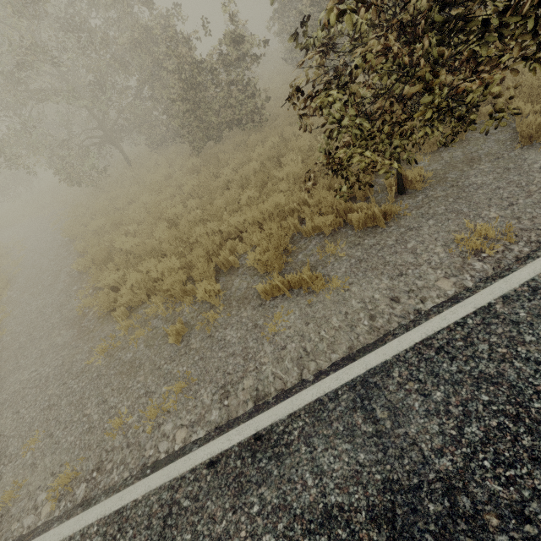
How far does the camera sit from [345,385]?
3014mm

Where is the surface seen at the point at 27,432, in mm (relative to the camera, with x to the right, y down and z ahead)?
(-4176, 2782, 4648)

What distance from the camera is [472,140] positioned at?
18.2 feet

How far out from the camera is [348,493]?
2.33m

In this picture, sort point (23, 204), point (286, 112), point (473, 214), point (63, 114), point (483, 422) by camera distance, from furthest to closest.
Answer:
point (23, 204)
point (63, 114)
point (286, 112)
point (473, 214)
point (483, 422)

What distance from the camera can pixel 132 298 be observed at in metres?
6.32

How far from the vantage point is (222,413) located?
11.5 ft

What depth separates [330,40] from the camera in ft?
13.6

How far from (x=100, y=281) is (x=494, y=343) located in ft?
28.3

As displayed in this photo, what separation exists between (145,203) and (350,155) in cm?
990

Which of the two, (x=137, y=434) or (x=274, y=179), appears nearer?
(x=137, y=434)

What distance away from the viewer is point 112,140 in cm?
1556

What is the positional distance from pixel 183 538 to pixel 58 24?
19.3 meters

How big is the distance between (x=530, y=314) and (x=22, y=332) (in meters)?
11.1

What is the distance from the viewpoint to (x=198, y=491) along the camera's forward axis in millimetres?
2828

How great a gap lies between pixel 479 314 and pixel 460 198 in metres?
2.48

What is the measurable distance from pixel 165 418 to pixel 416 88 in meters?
4.83

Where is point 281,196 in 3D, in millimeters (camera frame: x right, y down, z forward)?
(243, -1703, 6227)

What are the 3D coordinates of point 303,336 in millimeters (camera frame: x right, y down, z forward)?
(465, 936, 3863)

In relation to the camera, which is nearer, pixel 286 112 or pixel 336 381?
pixel 336 381

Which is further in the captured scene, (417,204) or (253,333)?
(417,204)

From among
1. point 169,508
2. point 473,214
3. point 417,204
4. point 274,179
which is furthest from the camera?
point 274,179

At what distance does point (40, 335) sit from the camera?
7289 mm
